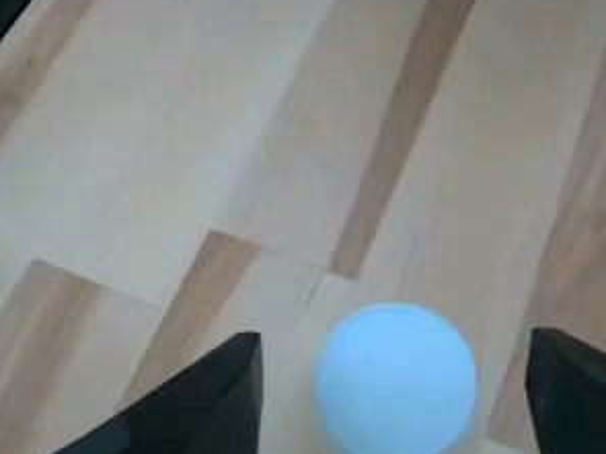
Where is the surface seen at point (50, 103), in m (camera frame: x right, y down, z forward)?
(-0.083, -0.041, 0.227)

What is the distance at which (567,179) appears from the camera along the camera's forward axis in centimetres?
19.4

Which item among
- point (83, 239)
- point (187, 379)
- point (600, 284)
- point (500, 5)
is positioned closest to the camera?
point (187, 379)

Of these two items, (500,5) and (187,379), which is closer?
(187,379)

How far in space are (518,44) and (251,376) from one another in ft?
0.55

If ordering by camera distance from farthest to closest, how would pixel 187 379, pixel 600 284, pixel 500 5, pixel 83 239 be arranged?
pixel 500 5 > pixel 83 239 > pixel 600 284 > pixel 187 379

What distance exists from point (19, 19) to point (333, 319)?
161 millimetres

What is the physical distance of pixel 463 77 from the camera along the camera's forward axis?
0.21 metres

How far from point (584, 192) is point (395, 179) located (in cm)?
5.5

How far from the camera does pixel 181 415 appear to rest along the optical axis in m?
0.07

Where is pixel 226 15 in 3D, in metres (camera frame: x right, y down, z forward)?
(-0.026, -0.074, 0.237)

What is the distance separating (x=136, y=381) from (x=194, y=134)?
0.08 metres

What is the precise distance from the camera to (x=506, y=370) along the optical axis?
6.70 inches

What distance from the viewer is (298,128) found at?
21.1cm

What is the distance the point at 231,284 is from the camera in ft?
0.62

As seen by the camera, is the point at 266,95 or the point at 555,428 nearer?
the point at 555,428

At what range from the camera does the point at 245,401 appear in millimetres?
90

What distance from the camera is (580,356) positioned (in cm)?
9.2

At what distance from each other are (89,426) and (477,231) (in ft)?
0.39

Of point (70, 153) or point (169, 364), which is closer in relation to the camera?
point (169, 364)

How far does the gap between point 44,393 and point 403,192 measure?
0.12 metres

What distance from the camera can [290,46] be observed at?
0.746ft

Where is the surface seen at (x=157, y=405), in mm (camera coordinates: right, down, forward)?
(-17, 21, 77)
